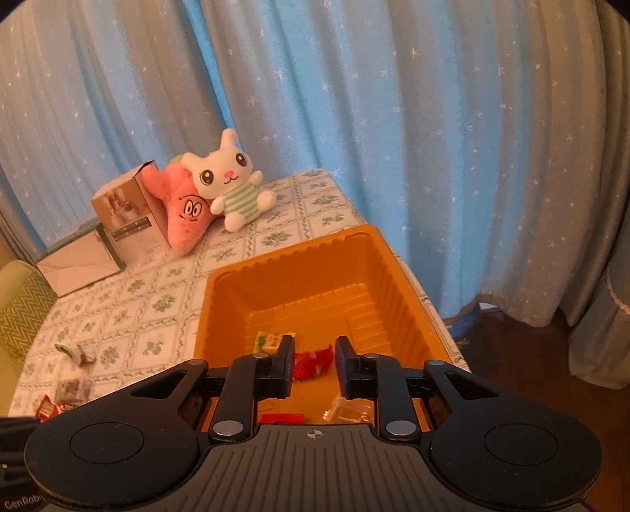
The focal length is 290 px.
Estimate how far from the lens the spot at pixel (510, 471) is. Answer in a sentence.
The spot at pixel (510, 471) lies at roughly 3.7 centimetres from the camera.

Estimate how far from the lens the tray seen at (299, 256) is. Answer in a sentence.
The tray seen at (299, 256) lies at roughly 35.1 centimetres from the camera.

Estimate how far from the lens the spot at pixel (313, 147) is. Answer in a sentence.
The spot at pixel (313, 147) lies at roughly 70.7 centimetres from the camera.

Estimate how far from the lens the spot at pixel (532, 116) is. Answer in a sentence.
The spot at pixel (532, 116) lies at roughly 56.7 centimetres from the camera.

Estimate how far from the lens the spot at pixel (443, 429) is. Answer in a sentence.
The spot at pixel (443, 429) lies at roughly 5.3 centimetres from the camera.

Estimate how far from the lens the spot at pixel (337, 193) is. Answer in a sentence.
The spot at pixel (337, 193) lies at roughly 56.9 centimetres from the camera.

